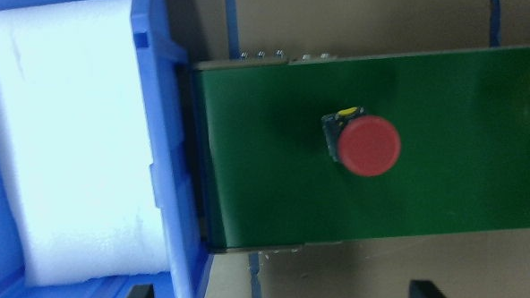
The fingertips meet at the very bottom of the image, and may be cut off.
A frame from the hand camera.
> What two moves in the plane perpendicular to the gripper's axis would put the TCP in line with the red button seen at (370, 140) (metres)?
Move the gripper 0.073 m right and 0.044 m up.
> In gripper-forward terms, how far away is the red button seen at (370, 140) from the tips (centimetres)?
13.4 cm forward.
